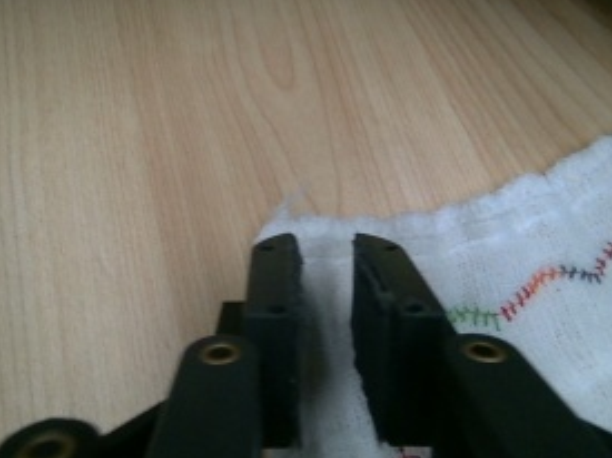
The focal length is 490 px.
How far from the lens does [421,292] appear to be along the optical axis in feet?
0.255

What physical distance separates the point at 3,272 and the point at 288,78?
0.092 meters

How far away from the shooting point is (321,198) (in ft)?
0.423

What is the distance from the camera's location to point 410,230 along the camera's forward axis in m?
0.129

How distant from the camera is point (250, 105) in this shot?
0.454ft

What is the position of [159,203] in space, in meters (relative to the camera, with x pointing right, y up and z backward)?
(-0.037, 0.006, -0.121)

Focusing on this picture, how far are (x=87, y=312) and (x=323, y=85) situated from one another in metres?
0.091

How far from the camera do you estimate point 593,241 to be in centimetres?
13.5

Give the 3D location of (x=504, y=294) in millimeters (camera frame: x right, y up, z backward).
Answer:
(45, -15, -113)

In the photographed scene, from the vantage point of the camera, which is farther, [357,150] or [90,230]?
[357,150]

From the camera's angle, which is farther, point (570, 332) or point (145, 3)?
point (145, 3)

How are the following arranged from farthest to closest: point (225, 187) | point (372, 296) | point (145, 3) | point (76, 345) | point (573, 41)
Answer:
point (573, 41) → point (145, 3) → point (225, 187) → point (76, 345) → point (372, 296)

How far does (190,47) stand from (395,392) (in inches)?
4.56

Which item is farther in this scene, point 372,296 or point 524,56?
point 524,56

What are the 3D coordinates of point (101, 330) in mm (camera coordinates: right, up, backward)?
(-46, -23, -105)

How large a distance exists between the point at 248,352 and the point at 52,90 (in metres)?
0.104

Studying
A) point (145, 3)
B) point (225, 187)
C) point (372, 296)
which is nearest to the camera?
point (372, 296)

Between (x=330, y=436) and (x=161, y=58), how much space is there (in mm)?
113

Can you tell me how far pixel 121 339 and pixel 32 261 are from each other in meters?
0.029

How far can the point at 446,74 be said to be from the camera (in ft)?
0.509

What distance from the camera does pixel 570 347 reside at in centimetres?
10.2

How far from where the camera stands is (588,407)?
97 millimetres

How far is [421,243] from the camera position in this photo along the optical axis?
12.7cm
